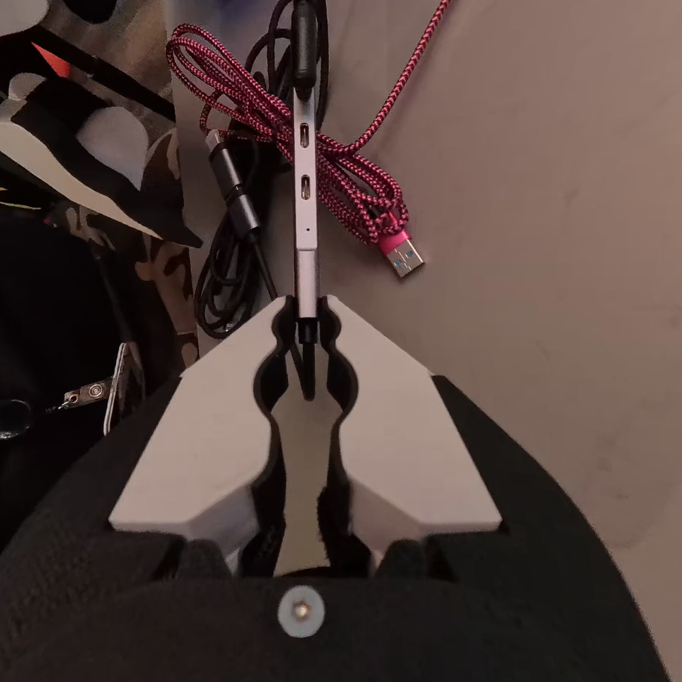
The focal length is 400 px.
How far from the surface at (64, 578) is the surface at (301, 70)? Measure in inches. Roughly 5.5 in.
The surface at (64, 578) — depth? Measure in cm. Its depth is about 5.3 cm.
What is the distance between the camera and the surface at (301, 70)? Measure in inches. Roughly 4.8 in from the viewpoint.
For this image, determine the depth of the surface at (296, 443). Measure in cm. Estimated at 21.0 cm.
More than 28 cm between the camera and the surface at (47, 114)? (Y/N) N
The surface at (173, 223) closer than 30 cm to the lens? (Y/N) Y
